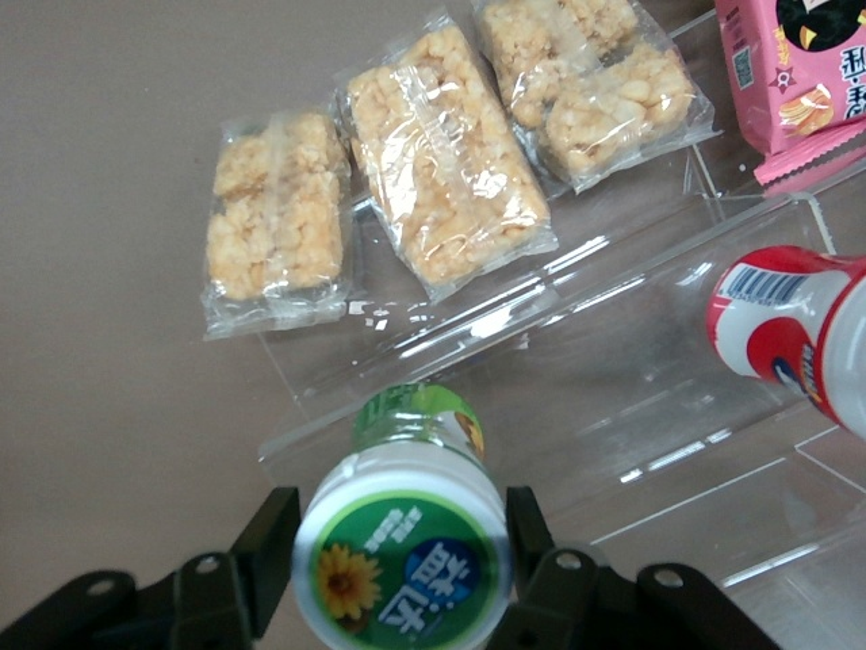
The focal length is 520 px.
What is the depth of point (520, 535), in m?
0.12
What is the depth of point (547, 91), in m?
0.23
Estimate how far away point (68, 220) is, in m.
0.28
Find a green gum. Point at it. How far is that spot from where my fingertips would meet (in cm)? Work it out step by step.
Where the fingertips would meet: at (406, 505), depth ≈ 15.5 cm
Green gum: at (403, 550), depth ≈ 12.4 cm
Forward = object depth - fingertip depth = 12.4 - 15.5 = -3.1 cm
Right of the fingertips ≈ 0.1 cm
Down from the fingertips ≈ 0.0 cm
Total distance = sqrt(forward^2 + right^2 + down^2) = sqrt((-3.1)^2 + 0.1^2 + 0.0^2) = 3.1 cm
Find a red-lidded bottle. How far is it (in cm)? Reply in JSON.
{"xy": [788, 329], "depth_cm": 15.1}
